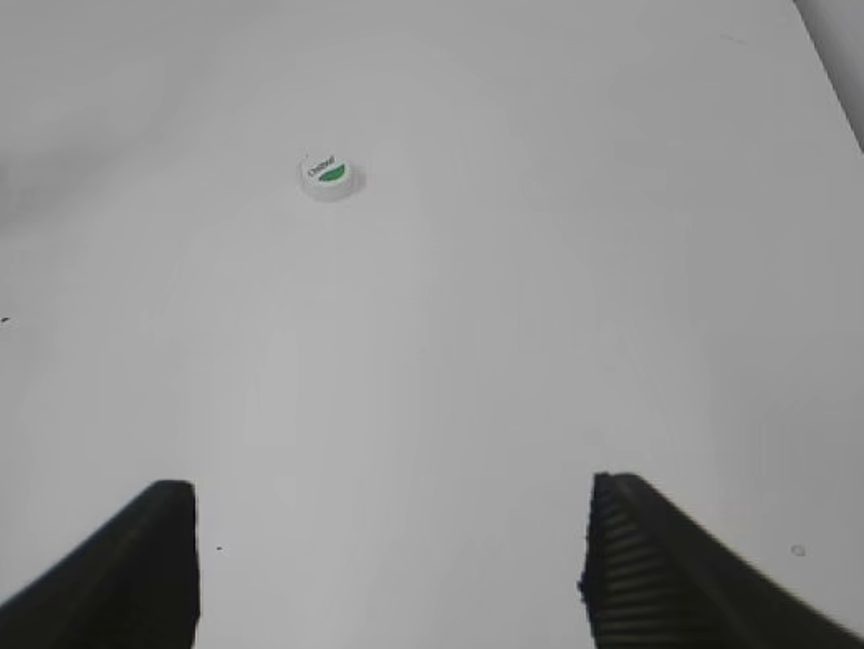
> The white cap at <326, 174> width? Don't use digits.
Three centimetres.
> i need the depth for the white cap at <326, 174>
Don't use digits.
Fifty centimetres.
